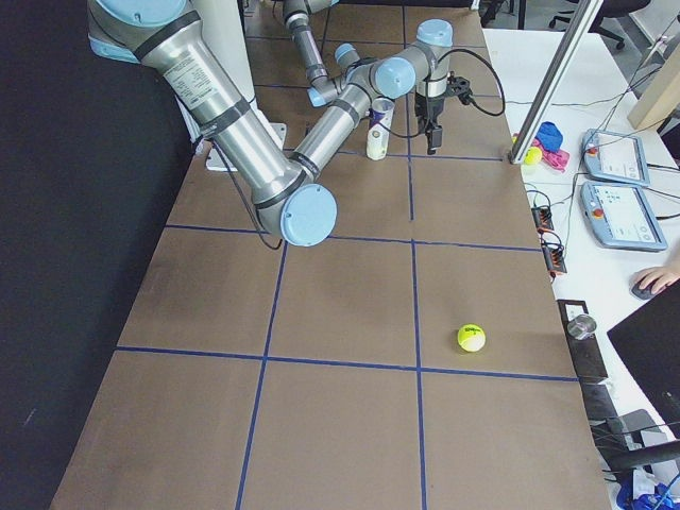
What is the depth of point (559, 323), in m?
1.079
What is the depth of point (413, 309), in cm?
110.2
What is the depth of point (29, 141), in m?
0.788
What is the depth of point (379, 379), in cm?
99.0
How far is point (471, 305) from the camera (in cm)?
111.2
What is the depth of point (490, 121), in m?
1.581
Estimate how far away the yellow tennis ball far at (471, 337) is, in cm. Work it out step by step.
Physical span ≈ 6.8 cm
Endpoints: (457, 337), (485, 337)
Apparent span = 485 − 457 = 28 px
Focal length ≈ 390 px
Depth = focal length × physical span / apparent span = 390 × 6.8 / 28 = 94.7 cm
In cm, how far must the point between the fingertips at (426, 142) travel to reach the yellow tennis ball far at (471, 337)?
54.2
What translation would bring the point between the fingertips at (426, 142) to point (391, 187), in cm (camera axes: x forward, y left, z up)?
26.6, 6.3, -8.4
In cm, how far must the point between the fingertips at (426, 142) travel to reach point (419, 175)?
29.9
